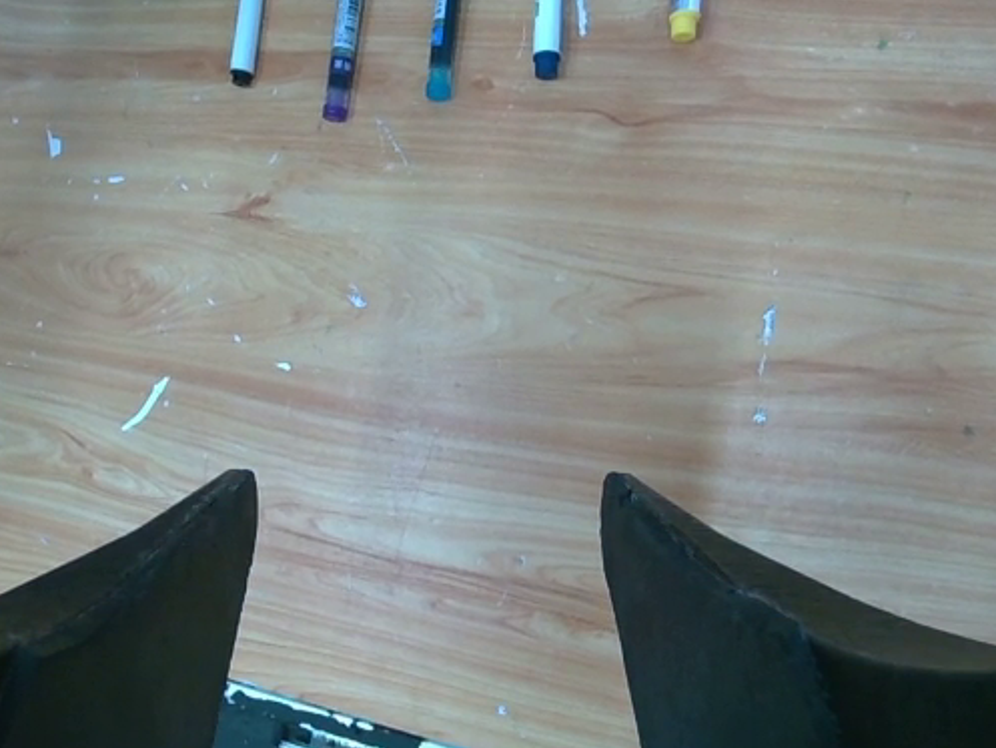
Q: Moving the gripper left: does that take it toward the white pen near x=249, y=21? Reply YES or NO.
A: YES
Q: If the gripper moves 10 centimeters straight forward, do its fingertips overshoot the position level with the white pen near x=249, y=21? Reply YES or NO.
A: NO
